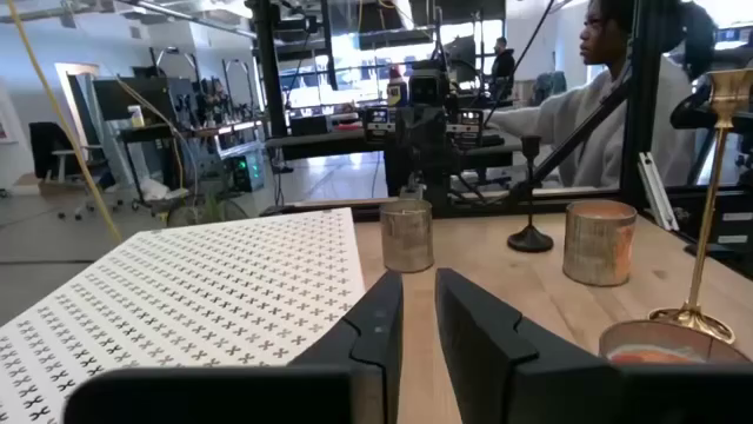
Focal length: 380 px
(1) The gripper needs to line up with the brass stemmed holder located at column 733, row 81; what side-to-side move does that take in centimetres? Tell me briefly.
Solution: Estimate: 26.4 cm right.
(2) How far forward, along the gripper's axis, is the brass stemmed holder from the tips of the jaws in centimetres? Tell me briefly.
Solution: 21.6 cm.
(3) Looking through the wrist camera, do I go up or down to face the brass stemmed holder head-on? Tell me briefly.
Solution: Up, in its own frame.
